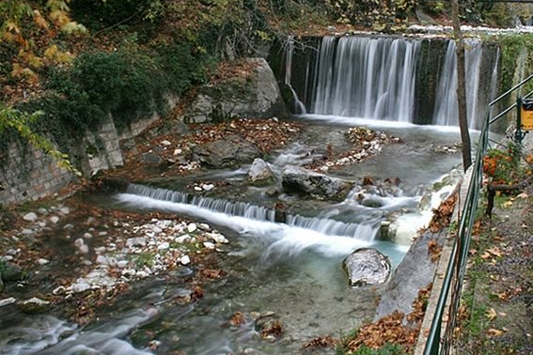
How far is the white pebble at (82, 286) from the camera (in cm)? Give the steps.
Endpoints: (70, 292), (91, 284)
Real span: about 34.1 cm
Apparent span = sqrt((91 - 70)^2 + (292 - 284)^2) = 22 px
Focal length: about 600 px
Depth = focal length * real span / apparent span = 600 * 34.1 / 22 = 930.0 cm
